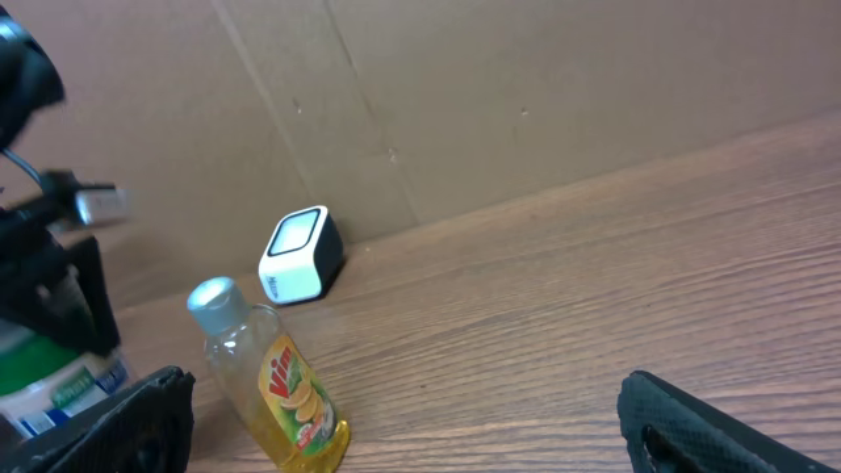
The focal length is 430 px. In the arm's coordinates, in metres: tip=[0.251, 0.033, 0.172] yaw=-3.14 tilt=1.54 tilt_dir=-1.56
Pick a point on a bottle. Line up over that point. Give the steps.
Bottle: at (270, 385)
Going straight down, the gripper lands: below the image
Gap right in the image ≈ -0.141 m
Gap up in the image ≈ 0.136 m
Image right, in the arm's axes = (cos(yaw), sin(yaw)) = (cos(-3.14), sin(-3.14)) = (-1.000, -0.002)
Image up, in the arm's axes = (-sin(yaw), cos(yaw)) = (0.002, -1.000)
Move = gap right × image right + gap up × image up = -0.141 × (-1.000, -0.002) + 0.136 × (0.002, -1.000) = (0.141, -0.136) m
Target = tip + move = (0.251, 0.033) + (0.141, -0.136) = (0.392, -0.103) m
Distance to move = √(0.141² + (-0.136)²) = 0.196 m
Lined up to begin with (within 0.02 m)? 0.196 ≥ 0.02, so no
